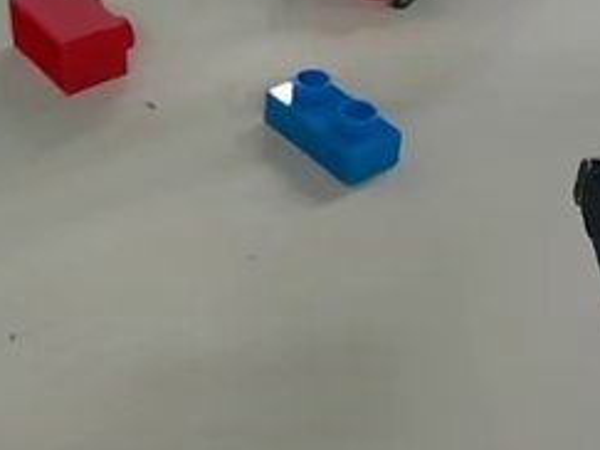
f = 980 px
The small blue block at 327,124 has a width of 0.6 inches.
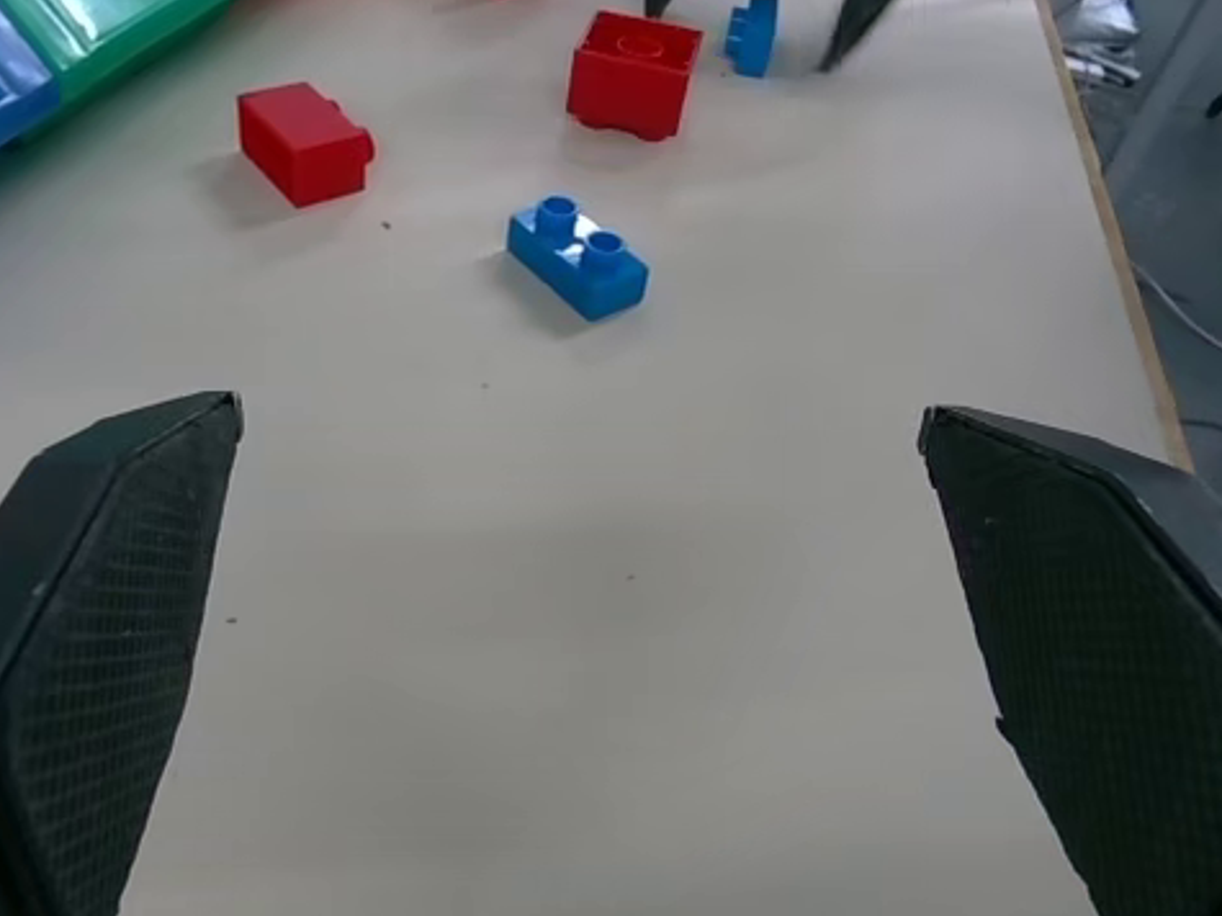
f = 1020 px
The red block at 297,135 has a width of 0.9 inches.
